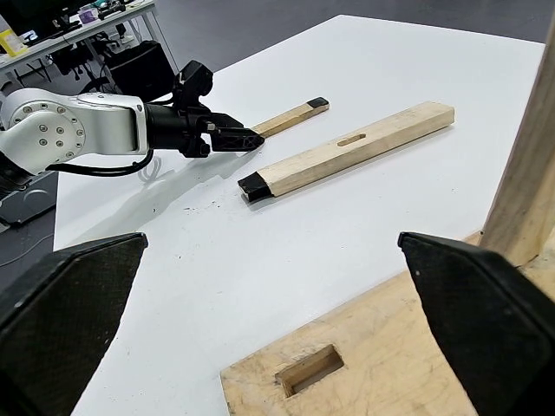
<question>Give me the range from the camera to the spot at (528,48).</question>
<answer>35.1cm</answer>
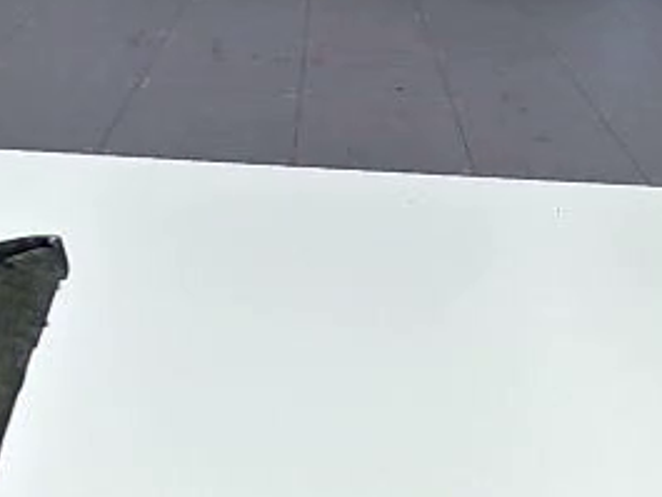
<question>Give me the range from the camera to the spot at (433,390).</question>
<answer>28.2cm</answer>
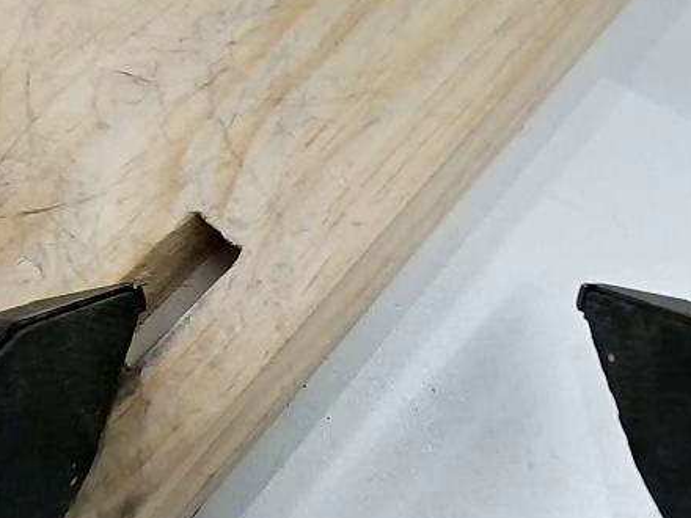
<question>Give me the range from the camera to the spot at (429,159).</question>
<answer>10.5cm</answer>
